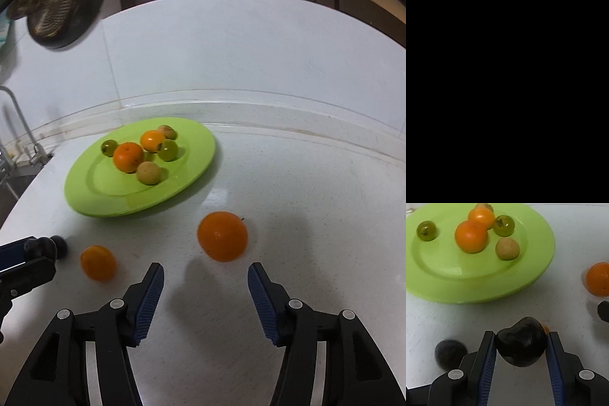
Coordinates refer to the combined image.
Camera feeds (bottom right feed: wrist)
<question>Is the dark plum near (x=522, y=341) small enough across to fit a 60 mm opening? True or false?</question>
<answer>True.</answer>
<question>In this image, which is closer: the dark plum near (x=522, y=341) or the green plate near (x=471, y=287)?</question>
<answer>Of the green plate near (x=471, y=287) and the dark plum near (x=522, y=341), the one nearer the lens is the dark plum.</answer>
